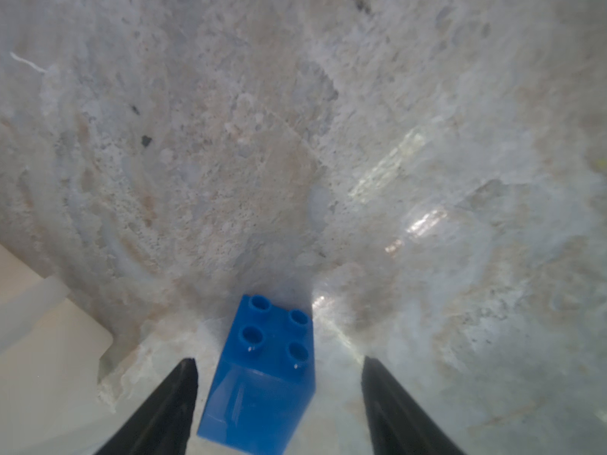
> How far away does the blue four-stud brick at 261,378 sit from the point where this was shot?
8.0 cm
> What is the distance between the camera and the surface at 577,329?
10.7 cm
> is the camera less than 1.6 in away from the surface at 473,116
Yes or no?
No
